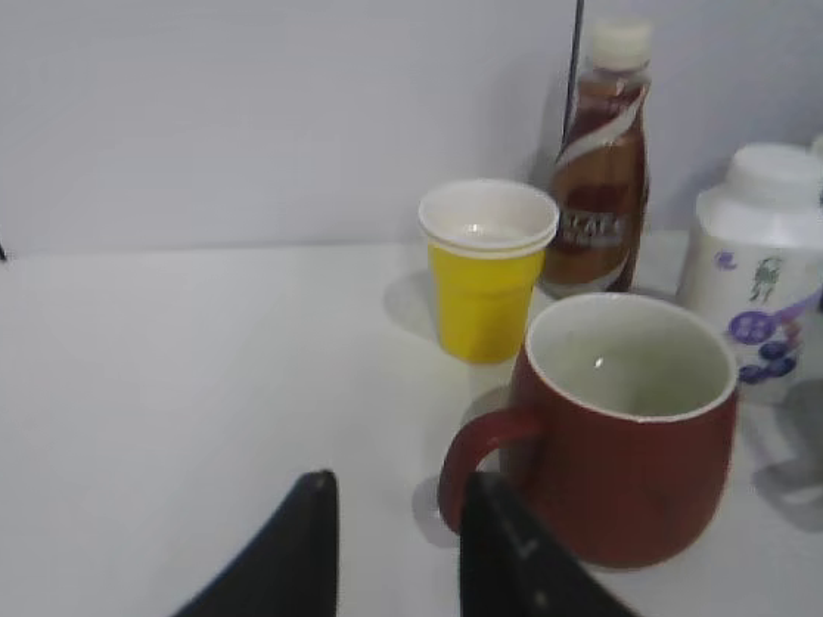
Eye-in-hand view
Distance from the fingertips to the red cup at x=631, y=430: 16 cm.
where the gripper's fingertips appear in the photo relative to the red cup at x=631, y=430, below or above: Below.
